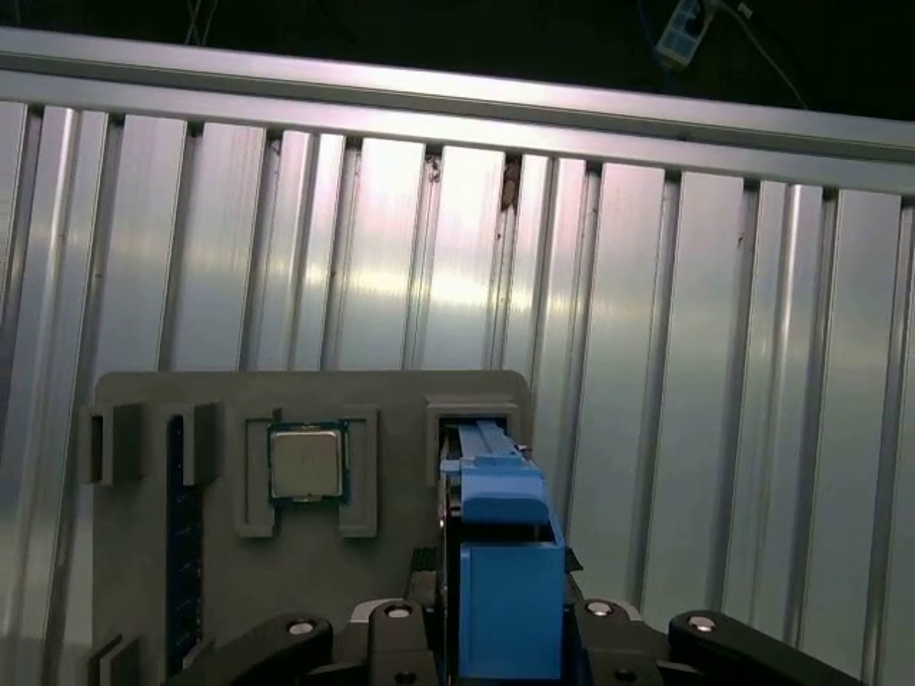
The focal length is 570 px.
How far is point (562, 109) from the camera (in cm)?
28.3
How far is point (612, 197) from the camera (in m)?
0.283
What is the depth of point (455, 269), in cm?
28.2
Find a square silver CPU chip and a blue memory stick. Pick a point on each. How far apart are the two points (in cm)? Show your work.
Square silver CPU chip: pixel (308, 462), depth ≈ 25.7 cm
Blue memory stick: pixel (175, 543), depth ≈ 24.9 cm
Offset across the image ≈ 6.7 cm
Depth offset = 25.7 − 24.9 = 0.8 cm
Distance = √(offset across the image² + depth offset²) = √(6.7² + 0.8²) = 6.7 cm
